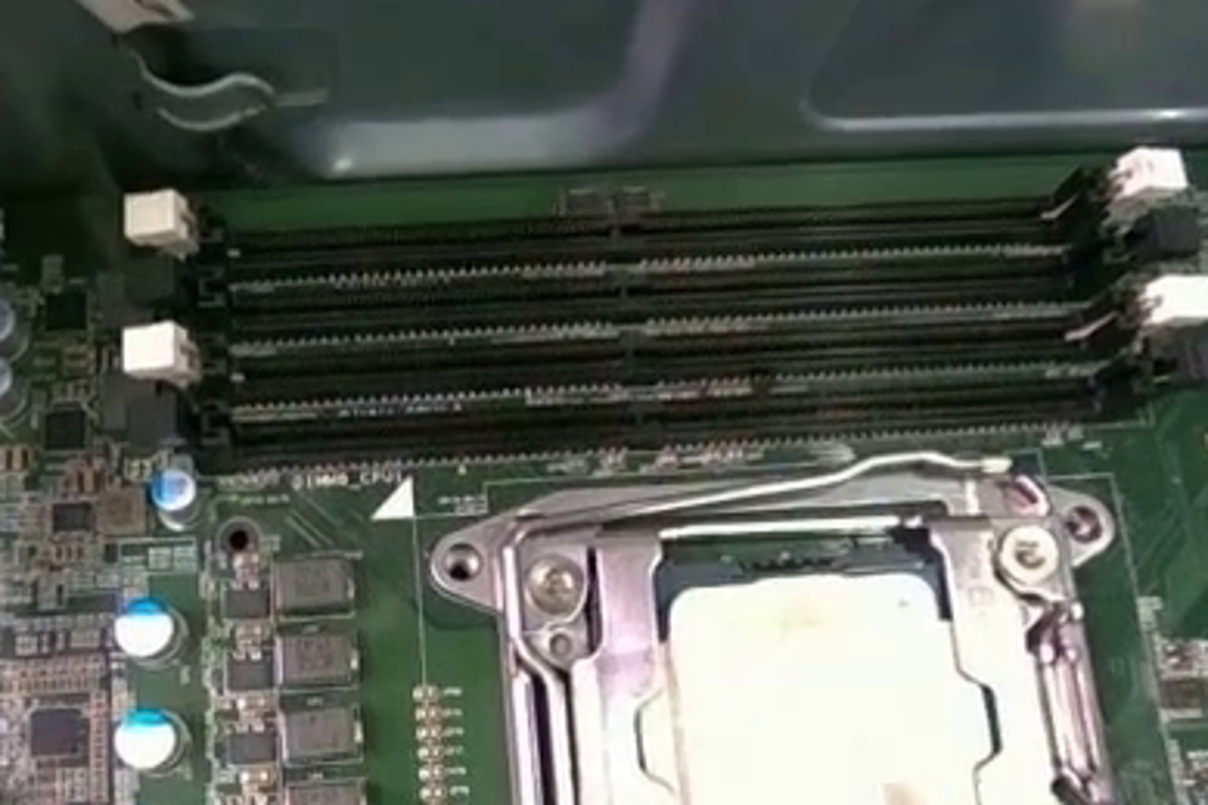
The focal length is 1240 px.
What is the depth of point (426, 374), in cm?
18.7
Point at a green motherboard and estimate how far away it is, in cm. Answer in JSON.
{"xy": [20, 644], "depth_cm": 17.7}
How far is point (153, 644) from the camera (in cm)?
16.9
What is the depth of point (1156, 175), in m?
0.182
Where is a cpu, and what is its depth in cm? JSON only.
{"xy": [830, 744], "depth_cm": 16.9}
